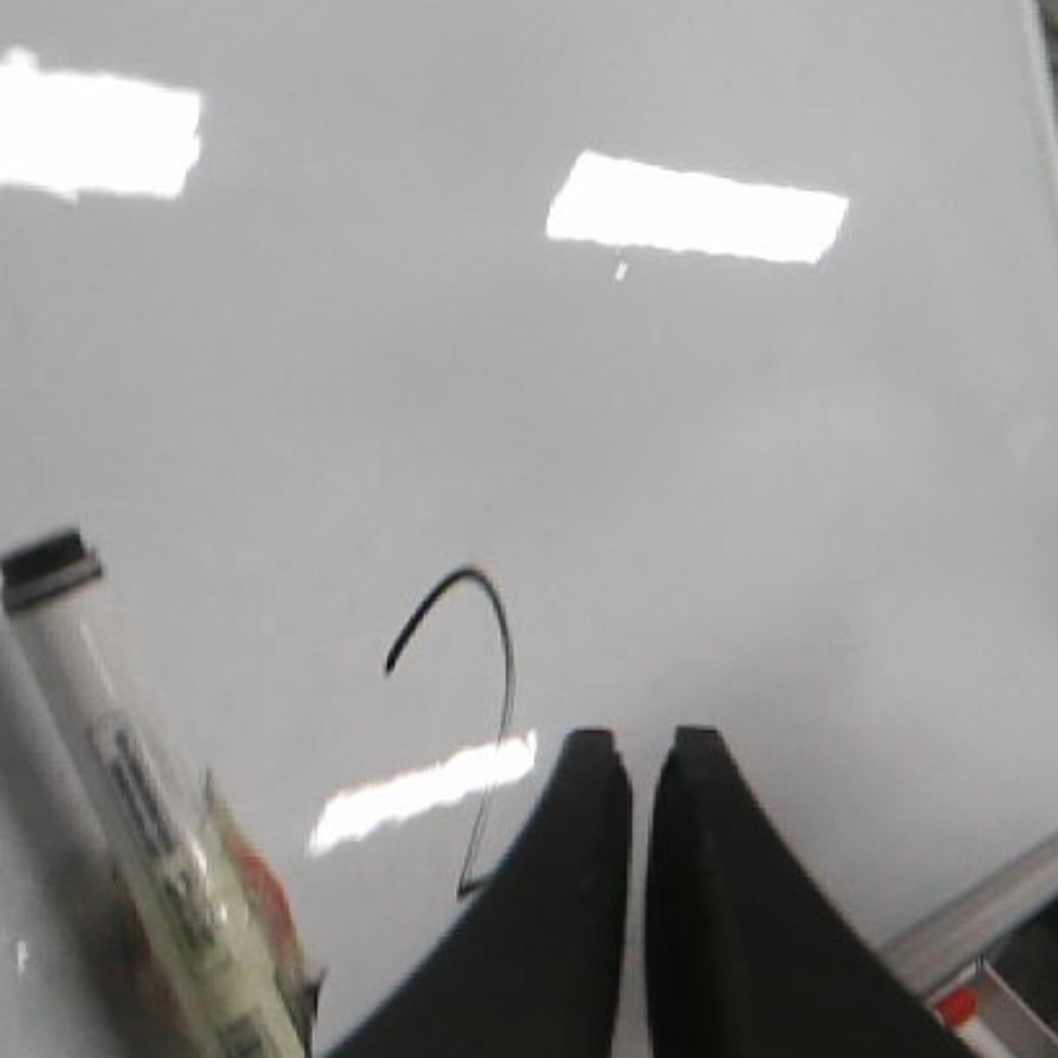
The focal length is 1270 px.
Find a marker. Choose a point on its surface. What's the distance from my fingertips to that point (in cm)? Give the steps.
Where the fingertips would meet: at (644, 821), depth ≈ 11.6 cm
Marker: at (169, 832), depth ≈ 21.5 cm
Forward = object depth - fingertip depth = 21.5 - 11.6 = 9.9 cm
Right of the fingertips ≈ -8.0 cm
Down from the fingertips ≈ 2.9 cm
Straight-line distance = √(forward² + right² + down²) = √(9.9² + (-8.0)² + 2.9²) = 13.1 cm
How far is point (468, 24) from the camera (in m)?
0.33
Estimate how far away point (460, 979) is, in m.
0.07
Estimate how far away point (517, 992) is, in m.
0.07
